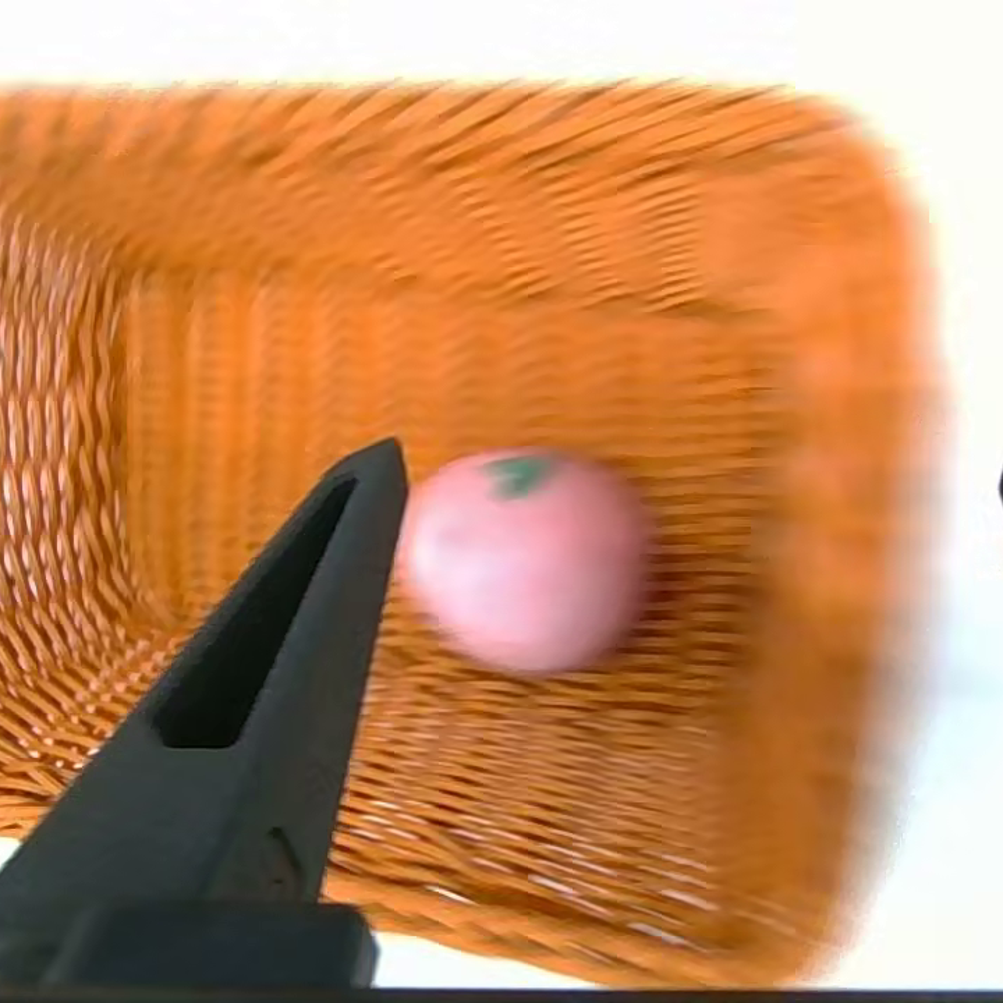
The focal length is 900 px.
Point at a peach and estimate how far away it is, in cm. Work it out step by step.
Pixel: (524, 560)
Endpoints: (514, 673), (534, 447)
Apparent span = √((534 - 514)² + (673 - 447)²) = 227 px
Real span ≈ 6.2 cm
Depth = focal length × real span / apparent span = 900 × 6.2 / 227 = 24.6 cm
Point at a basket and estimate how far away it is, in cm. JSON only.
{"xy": [6, 460], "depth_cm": 28.8}
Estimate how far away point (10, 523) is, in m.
0.291
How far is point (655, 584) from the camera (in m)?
0.275
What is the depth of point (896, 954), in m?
0.278
